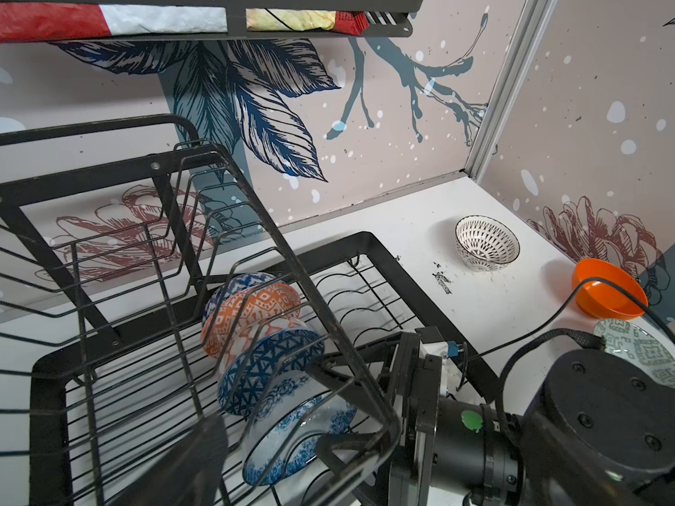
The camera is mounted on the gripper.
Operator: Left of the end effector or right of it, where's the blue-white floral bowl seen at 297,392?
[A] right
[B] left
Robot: [B] left
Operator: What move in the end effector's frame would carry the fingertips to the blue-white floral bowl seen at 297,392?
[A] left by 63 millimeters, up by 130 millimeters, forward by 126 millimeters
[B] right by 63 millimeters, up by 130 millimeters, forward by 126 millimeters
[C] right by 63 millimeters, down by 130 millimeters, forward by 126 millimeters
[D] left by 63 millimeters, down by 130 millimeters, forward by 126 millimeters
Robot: [D] left by 63 millimeters, down by 130 millimeters, forward by 126 millimeters
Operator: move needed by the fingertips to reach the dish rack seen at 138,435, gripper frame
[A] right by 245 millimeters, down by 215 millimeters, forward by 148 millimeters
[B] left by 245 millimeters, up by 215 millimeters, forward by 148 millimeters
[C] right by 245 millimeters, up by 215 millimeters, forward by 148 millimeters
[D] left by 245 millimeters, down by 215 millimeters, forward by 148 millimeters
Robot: [D] left by 245 millimeters, down by 215 millimeters, forward by 148 millimeters
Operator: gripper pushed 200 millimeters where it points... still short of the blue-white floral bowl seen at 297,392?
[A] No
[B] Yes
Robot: [A] No
